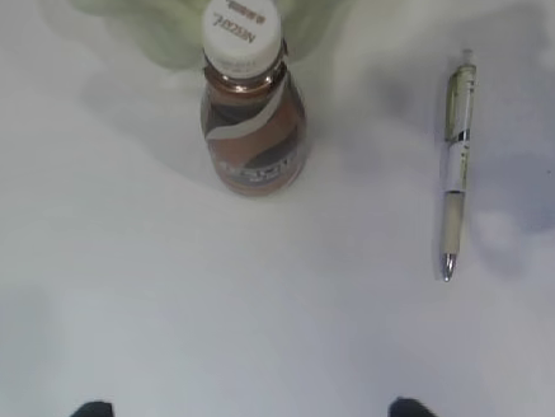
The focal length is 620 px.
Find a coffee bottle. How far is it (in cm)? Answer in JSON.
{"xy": [254, 106], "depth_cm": 28.3}
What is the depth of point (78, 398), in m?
0.392
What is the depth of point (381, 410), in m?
0.378
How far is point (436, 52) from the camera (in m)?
0.409
